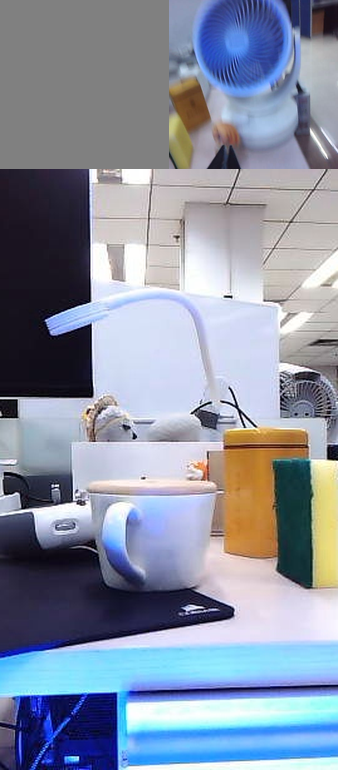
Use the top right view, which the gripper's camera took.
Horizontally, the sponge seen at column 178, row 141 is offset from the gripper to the left.
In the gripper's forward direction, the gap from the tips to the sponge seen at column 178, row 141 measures 6.4 inches.
